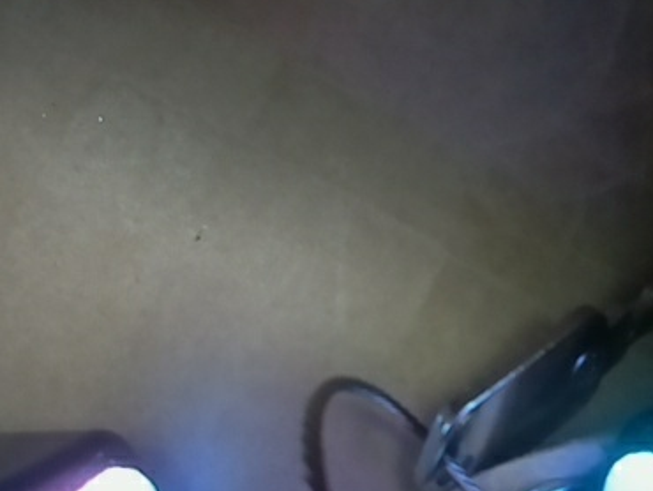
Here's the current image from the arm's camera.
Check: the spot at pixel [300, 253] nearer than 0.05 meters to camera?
no
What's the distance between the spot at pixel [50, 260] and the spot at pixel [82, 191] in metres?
Roughly 0.009 meters.
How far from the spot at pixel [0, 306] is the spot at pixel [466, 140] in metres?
0.060 meters
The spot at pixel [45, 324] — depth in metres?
The camera is 0.067 meters from the spot at pixel [45, 324].
